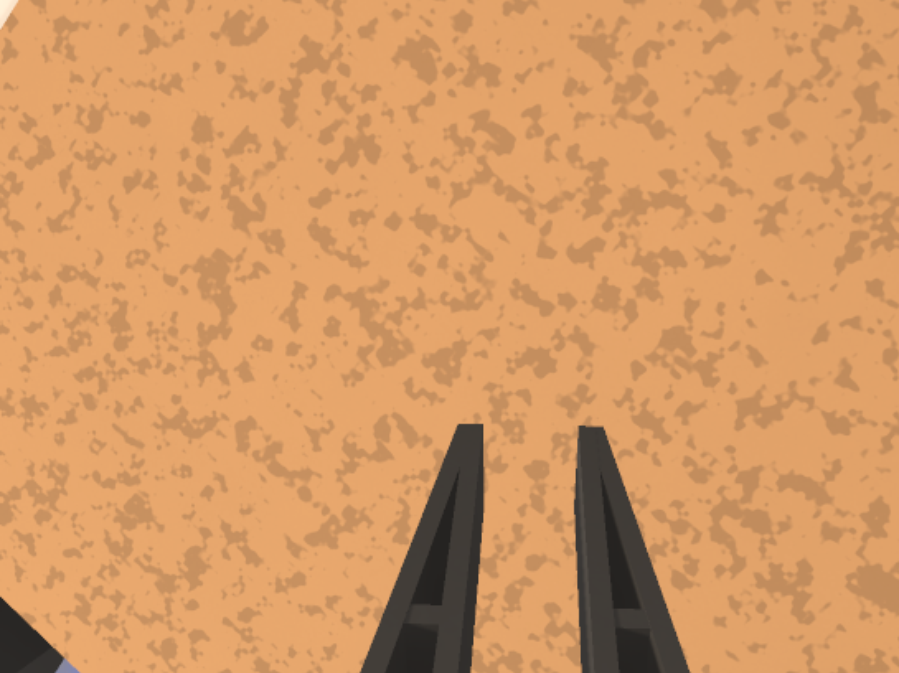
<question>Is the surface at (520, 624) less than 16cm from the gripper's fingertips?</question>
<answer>yes</answer>
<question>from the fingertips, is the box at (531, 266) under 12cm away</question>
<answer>yes</answer>
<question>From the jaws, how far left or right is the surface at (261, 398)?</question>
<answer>left: 5.5cm</answer>
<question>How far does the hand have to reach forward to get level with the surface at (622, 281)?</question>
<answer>5.0cm</answer>
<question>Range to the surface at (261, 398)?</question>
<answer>17.0cm</answer>
